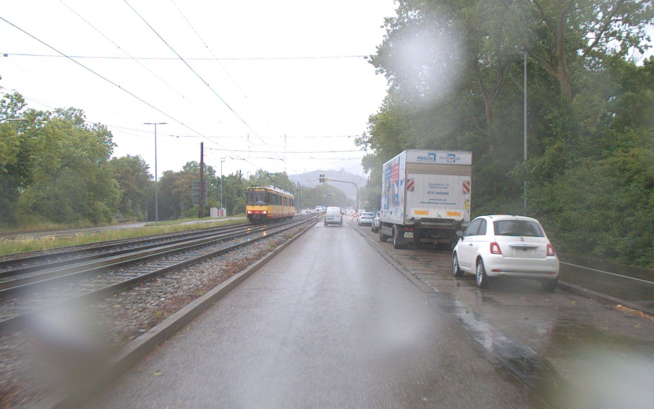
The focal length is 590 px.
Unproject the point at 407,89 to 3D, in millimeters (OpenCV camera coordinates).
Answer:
(6440, -8822, 47117)

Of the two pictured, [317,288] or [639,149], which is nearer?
[317,288]

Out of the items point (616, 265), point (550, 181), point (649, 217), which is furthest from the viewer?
point (550, 181)

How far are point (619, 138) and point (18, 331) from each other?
20838 millimetres

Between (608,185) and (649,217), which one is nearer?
(649,217)

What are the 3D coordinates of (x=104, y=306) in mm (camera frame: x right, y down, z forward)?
(-3330, 1457, 8839)

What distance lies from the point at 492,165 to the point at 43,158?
1688 inches

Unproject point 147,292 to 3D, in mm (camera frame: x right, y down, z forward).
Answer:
(-3098, 1447, 10193)

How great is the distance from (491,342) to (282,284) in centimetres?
443

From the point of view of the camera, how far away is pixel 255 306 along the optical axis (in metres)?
9.39

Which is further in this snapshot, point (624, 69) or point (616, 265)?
point (624, 69)

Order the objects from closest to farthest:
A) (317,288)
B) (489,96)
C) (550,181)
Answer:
(317,288)
(550,181)
(489,96)

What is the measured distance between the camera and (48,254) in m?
19.4

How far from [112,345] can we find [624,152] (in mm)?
17760

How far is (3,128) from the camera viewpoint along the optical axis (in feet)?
153

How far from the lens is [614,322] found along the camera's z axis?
8589 mm

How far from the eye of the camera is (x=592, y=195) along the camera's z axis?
62.2 ft

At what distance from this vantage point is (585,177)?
20.1 m

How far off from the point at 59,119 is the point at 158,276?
5936 centimetres

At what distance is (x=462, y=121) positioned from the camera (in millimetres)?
40364

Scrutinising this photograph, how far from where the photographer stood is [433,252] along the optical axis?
2255 cm

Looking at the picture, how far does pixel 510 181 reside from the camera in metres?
31.5

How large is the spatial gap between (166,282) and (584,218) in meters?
13.5
